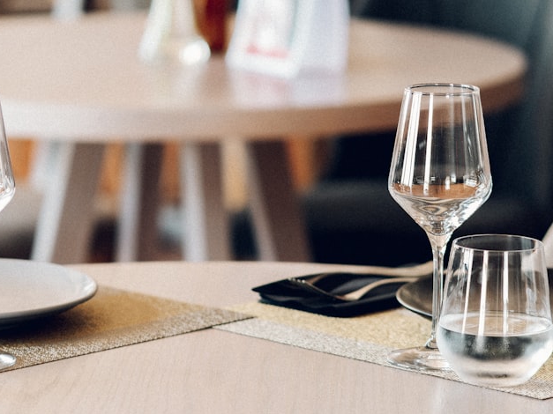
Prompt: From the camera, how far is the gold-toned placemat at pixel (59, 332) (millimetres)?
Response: 1568

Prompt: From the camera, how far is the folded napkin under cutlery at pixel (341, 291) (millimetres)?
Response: 1678

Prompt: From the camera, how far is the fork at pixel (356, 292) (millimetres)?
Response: 1682

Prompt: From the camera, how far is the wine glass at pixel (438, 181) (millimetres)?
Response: 1445

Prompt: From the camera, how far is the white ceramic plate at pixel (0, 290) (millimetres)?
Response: 1650

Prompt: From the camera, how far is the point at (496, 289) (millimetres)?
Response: 1367

